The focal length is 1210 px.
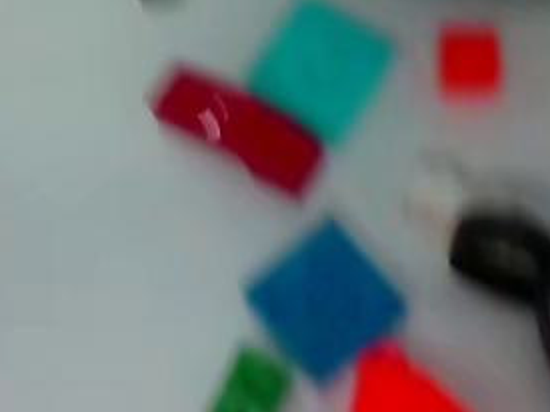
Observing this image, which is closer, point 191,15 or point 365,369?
point 365,369

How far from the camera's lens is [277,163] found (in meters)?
0.33

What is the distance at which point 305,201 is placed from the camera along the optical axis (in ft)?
1.11

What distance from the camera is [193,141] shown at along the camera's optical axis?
34.3 centimetres

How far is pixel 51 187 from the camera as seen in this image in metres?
0.34

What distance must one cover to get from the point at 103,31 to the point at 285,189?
0.07 metres

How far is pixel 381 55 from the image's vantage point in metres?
0.34

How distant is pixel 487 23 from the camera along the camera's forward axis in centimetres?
35.5

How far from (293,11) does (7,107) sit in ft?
0.29

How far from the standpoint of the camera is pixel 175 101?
1.106 ft

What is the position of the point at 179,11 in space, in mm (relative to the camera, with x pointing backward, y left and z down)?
(-355, 28, -58)

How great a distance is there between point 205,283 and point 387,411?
0.06m

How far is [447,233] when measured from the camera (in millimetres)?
336

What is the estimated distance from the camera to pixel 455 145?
34.4 centimetres

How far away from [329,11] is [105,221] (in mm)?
87

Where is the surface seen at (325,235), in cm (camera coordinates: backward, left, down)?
(-32.7, -1.3, 0.8)

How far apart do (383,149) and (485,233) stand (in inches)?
1.87

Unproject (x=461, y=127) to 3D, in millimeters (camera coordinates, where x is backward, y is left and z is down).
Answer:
(-345, -52, -22)

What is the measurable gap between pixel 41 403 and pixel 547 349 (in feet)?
0.43
